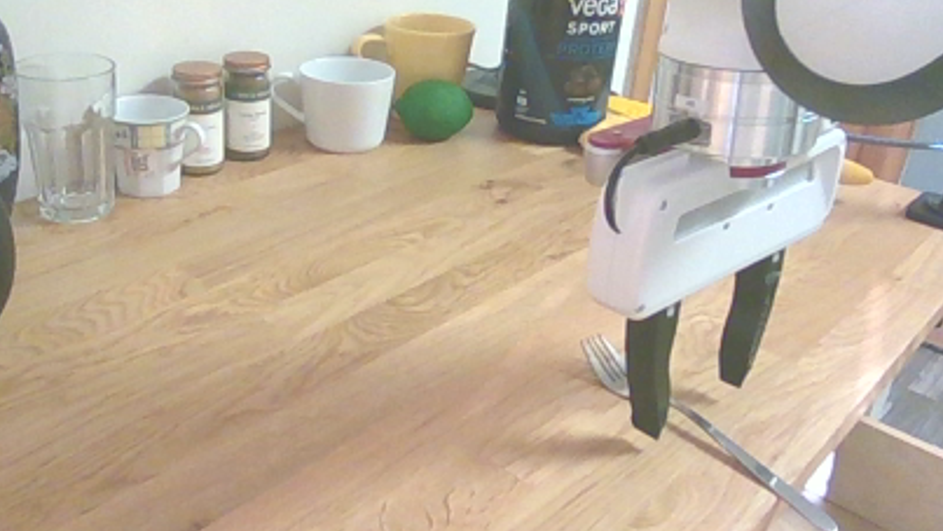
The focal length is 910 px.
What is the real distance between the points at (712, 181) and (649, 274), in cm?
6.2
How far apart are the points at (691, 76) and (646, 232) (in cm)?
8.7
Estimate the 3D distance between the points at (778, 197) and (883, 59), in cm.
20.7
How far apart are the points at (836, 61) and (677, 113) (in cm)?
14.1
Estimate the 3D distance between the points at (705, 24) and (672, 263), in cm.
12.3
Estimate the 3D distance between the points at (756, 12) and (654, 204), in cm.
11.5
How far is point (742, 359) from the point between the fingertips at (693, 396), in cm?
4.3
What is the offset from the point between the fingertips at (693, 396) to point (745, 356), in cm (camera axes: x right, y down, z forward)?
3.6, -2.4, 0.9
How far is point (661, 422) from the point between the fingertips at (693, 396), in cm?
5.0
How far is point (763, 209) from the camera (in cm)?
52.2
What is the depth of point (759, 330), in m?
0.58
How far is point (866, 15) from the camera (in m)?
0.33
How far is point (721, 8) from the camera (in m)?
0.45
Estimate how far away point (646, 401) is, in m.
0.54
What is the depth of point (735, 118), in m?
0.47
